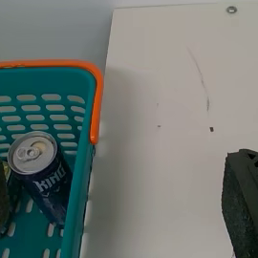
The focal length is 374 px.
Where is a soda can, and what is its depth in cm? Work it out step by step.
Position in the image: (49, 184)
Edge pixels: (28, 191), (65, 162)
Size in pixels = sqrt((65 - 28)**2 + (191 - 162)**2) = 47 px
Real size ~ 5.3 cm
Depth = focal length * real size / size in pixels = 374 * 5.3 / 47 = 42.2 cm
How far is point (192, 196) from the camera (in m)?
0.367
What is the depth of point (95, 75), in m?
0.398
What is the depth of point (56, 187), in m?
0.415
